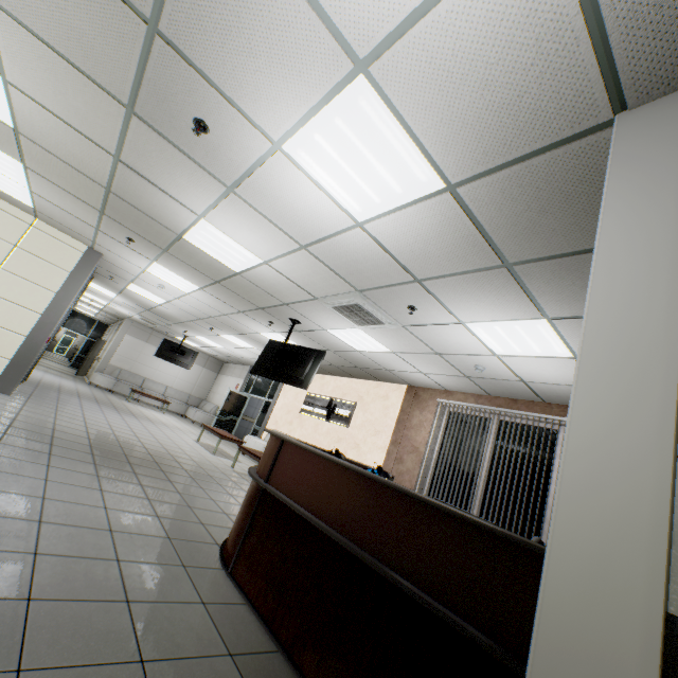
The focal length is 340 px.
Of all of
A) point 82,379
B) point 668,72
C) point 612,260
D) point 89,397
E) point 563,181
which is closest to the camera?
point 612,260

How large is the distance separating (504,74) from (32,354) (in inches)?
341

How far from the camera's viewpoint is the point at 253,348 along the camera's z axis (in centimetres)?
1141

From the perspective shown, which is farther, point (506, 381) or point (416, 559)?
point (506, 381)

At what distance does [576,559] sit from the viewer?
1078 mm

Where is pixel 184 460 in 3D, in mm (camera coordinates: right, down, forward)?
(-3085, 2428, 6785)

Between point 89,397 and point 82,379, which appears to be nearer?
point 89,397

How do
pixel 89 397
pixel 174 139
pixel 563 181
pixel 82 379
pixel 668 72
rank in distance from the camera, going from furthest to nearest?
pixel 82 379
pixel 89 397
pixel 174 139
pixel 563 181
pixel 668 72

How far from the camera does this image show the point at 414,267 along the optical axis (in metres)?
3.63

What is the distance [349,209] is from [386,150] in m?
0.77

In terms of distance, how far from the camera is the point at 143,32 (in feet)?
7.36

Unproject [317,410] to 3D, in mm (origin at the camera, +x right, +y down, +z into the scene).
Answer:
(-678, 2231, 10578)

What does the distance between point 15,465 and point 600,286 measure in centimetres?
500

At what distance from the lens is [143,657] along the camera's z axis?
171cm

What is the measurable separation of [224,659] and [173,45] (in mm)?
3810

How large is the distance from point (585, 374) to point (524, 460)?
5336mm

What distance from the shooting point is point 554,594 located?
108 cm

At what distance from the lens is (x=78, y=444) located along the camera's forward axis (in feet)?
16.5

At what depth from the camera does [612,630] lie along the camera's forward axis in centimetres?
96

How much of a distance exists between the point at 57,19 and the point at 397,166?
2607 millimetres

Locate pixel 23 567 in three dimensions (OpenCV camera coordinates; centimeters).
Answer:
(-188, 136, 202)

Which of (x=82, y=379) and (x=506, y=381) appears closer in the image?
(x=506, y=381)

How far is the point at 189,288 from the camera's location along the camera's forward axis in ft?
24.7
